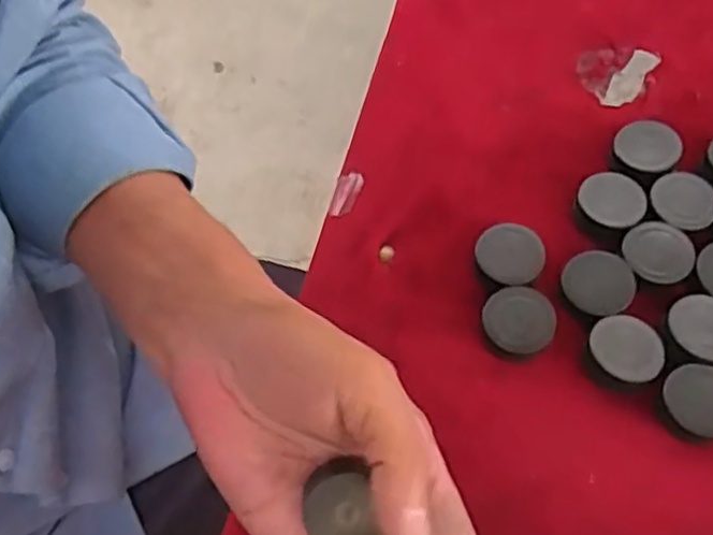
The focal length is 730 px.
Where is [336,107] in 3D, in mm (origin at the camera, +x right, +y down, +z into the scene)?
(-35, -277, 1269)

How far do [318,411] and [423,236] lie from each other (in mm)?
144

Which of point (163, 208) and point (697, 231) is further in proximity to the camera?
point (697, 231)

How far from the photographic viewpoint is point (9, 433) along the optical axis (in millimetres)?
350

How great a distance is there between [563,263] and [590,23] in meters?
0.172

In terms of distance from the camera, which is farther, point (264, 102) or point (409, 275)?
point (264, 102)

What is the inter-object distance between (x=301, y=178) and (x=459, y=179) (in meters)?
0.916

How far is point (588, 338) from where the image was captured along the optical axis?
0.337 metres

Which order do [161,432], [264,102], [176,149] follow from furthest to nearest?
[264,102] → [161,432] → [176,149]

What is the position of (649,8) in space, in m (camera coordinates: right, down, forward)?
(0.175, -0.155, 0.442)

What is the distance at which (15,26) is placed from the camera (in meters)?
0.325

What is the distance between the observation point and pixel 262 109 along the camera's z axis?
4.426ft

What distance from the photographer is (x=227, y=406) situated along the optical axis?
0.270 metres

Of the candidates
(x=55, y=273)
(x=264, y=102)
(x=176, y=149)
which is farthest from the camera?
(x=264, y=102)

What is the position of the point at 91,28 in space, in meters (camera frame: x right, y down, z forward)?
(-0.141, -0.127, 0.383)

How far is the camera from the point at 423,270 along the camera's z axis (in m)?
0.365

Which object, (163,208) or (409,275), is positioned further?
(409,275)

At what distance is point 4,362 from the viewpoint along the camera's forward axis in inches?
13.35

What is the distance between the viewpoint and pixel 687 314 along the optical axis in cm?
33.7

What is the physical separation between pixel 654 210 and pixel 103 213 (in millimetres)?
263

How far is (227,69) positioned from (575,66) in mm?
1076

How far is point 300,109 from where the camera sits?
51.43 inches

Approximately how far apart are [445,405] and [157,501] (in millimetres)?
241
